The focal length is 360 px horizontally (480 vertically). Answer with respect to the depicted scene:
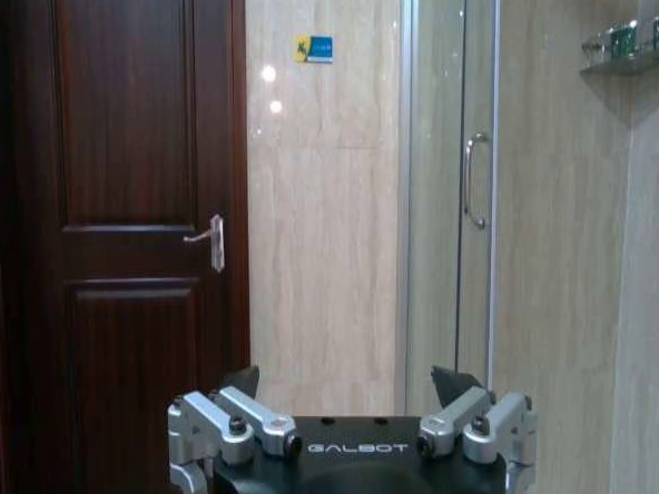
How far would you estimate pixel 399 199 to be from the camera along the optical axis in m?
1.267

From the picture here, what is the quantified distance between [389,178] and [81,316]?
112.5 centimetres

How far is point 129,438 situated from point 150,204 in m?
0.632

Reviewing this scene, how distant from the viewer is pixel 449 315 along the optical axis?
3.136 ft

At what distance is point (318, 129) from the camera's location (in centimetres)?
122.6

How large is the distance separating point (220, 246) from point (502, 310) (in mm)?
1060

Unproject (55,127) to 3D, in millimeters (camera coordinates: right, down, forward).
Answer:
(-918, -300, 1195)

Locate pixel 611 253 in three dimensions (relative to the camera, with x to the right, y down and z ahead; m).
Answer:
(1.109, 0.018, 1.401)

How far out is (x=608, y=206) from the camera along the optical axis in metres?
1.394

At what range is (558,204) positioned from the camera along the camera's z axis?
137.4 centimetres

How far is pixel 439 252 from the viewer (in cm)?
104.5

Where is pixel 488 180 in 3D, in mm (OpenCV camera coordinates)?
(361, -113, 818)

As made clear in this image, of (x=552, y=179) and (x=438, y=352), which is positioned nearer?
(x=438, y=352)

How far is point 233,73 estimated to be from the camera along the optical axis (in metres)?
1.165

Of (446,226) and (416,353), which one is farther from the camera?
(416,353)

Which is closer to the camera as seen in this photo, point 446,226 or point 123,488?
point 446,226

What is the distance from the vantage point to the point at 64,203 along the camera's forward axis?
47.52 inches

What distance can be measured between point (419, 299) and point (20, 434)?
1.360m

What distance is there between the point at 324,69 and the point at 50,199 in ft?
3.220

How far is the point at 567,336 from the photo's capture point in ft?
4.563

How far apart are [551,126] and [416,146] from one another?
22.06 inches
